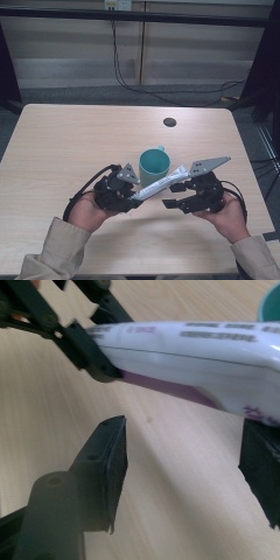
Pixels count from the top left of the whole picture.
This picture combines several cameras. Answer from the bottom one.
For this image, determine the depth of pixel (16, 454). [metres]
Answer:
around 0.259 metres
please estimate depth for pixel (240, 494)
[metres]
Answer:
around 0.183 metres
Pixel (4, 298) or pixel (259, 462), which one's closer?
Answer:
pixel (259, 462)
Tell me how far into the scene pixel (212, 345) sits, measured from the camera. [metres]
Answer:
around 0.099 metres
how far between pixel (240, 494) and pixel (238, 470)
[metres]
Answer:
around 0.018 metres
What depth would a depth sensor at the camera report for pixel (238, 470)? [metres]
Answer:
around 0.193 metres
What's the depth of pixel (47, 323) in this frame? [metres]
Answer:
around 0.135 metres
